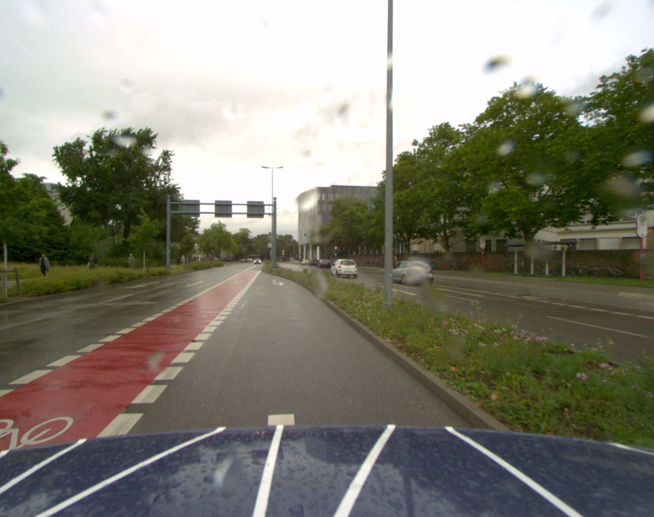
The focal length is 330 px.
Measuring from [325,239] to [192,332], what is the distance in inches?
2588

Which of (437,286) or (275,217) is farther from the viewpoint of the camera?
(275,217)

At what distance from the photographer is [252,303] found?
11990 millimetres

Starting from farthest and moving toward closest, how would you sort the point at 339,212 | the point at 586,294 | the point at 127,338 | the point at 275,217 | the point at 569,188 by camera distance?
1. the point at 339,212
2. the point at 275,217
3. the point at 569,188
4. the point at 586,294
5. the point at 127,338

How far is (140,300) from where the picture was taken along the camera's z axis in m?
12.9

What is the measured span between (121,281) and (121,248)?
79.4ft

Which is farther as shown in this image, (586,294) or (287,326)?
(586,294)

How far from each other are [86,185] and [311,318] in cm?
3780

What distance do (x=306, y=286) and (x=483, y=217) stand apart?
65.3ft

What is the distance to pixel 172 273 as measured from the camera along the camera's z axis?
29.6m

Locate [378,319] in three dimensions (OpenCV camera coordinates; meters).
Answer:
(1.05, 1.34, 7.44)

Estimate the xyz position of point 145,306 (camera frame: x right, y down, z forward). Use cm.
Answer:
(-663, 174, 1112)

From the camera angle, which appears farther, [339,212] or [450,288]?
[339,212]

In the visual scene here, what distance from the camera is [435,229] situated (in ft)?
153

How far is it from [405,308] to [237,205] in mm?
26716

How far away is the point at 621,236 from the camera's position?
54567 mm

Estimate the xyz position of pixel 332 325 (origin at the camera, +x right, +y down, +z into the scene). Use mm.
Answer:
(62, 1638, 8078)

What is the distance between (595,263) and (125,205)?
46.1 meters

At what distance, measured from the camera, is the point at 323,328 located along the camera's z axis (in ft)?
25.6

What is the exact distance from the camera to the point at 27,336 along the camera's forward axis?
21.9ft

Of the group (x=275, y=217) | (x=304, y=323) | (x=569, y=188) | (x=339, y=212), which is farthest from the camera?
(x=339, y=212)

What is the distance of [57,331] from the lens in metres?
7.15

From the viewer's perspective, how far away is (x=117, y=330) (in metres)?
7.34
